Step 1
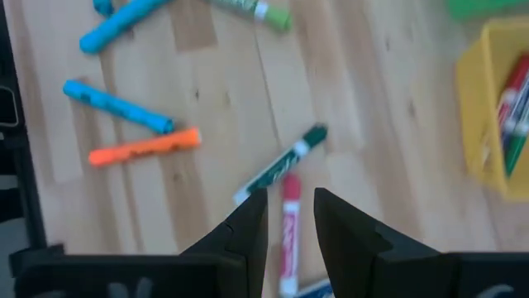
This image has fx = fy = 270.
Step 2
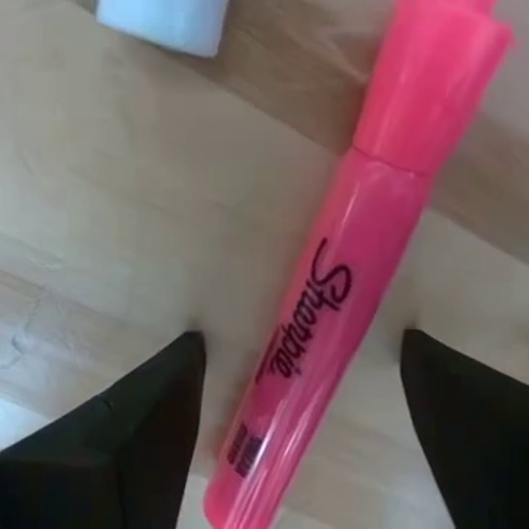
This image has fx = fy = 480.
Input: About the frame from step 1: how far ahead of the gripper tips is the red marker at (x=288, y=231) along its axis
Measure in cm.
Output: 12.8 cm.
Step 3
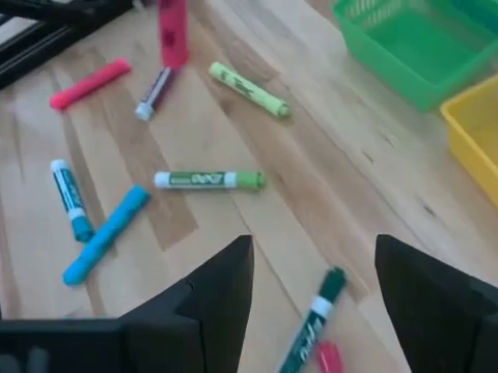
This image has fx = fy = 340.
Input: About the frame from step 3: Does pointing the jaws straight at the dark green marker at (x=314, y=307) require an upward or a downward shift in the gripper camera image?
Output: Down.
